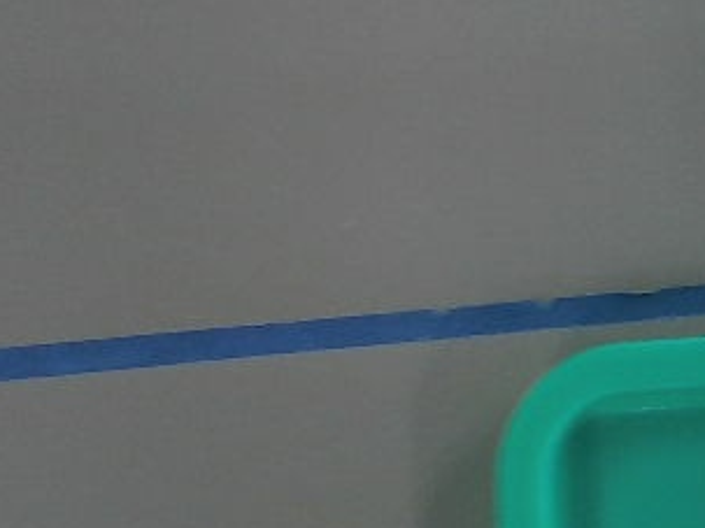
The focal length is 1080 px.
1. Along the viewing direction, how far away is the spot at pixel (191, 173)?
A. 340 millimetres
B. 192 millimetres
A
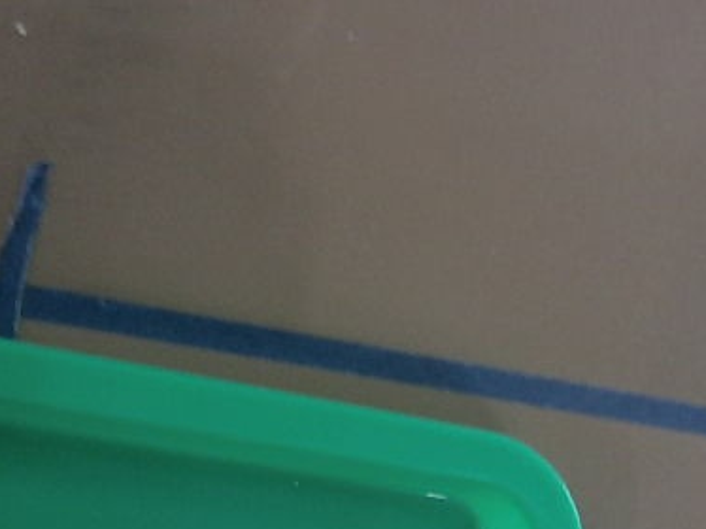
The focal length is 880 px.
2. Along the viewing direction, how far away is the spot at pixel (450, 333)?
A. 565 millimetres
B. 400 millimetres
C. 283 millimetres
C
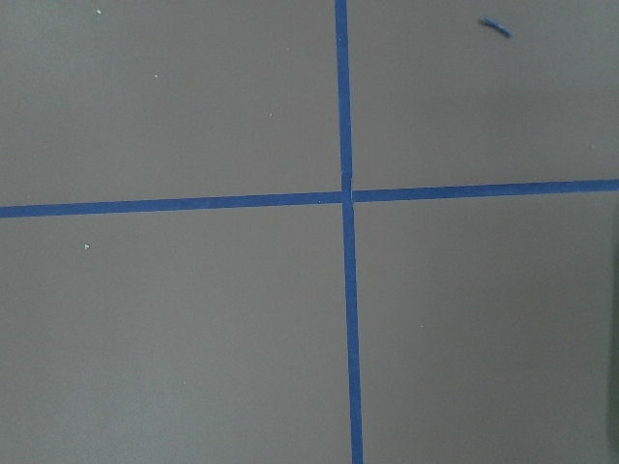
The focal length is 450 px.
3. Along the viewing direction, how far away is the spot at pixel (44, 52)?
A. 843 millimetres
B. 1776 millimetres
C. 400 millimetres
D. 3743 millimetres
C
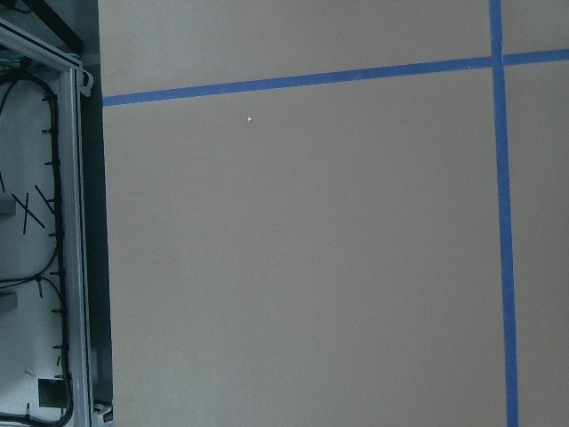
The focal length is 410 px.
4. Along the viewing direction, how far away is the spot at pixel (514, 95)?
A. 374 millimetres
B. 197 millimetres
A
